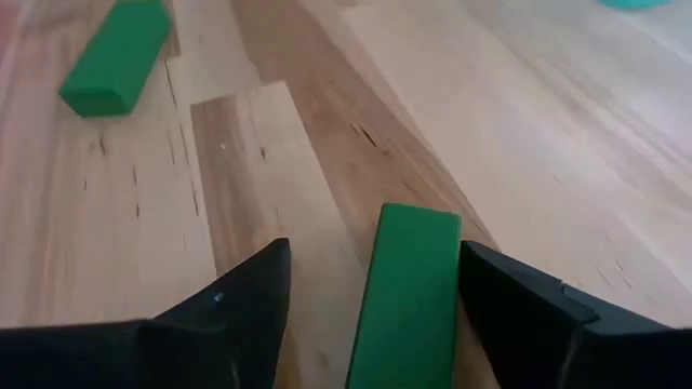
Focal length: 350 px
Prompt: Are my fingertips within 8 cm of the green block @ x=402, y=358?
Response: Yes

